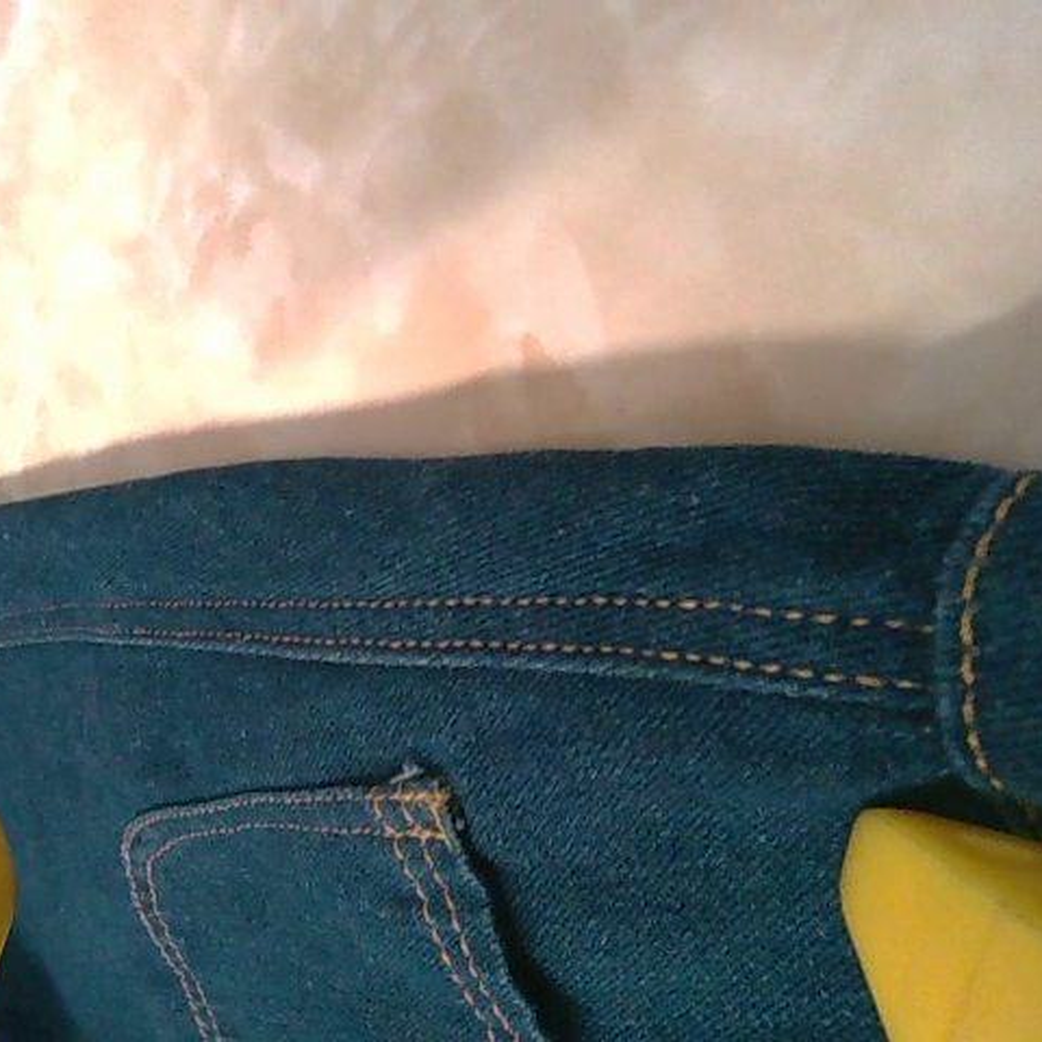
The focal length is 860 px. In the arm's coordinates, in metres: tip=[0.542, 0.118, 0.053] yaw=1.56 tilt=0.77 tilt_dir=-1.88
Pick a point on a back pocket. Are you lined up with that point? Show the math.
Back pocket: at (322, 912)
Going straight down, the gripper lands at: (577, 756)
Offset right in the picture ≈ -0.054 m
Offset up in the picture ≈ -0.054 m
Picture right, in the arm's axes = (cos(yaw), sin(yaw)) = (cos(1.56), sin(1.56)) = (0.011, 1.000)
Picture up, in the arm's axes = (-sin(yaw), cos(yaw)) = (-1.000, 0.011)
Move = offset right × picture right + offset up × picture up = -0.054 × (0.011, 1.000) + (-0.054) × (-1.000, 0.011) = (0.053, -0.055) m
New position = tip + move = (0.542, 0.118) + (0.053, -0.055) = (0.595, 0.063) m
Length of the move = √(0.053² + (-0.055)²) = 0.076 m
Lined up (within 0.02 m)? 0.076 ≥ 0.02, so no
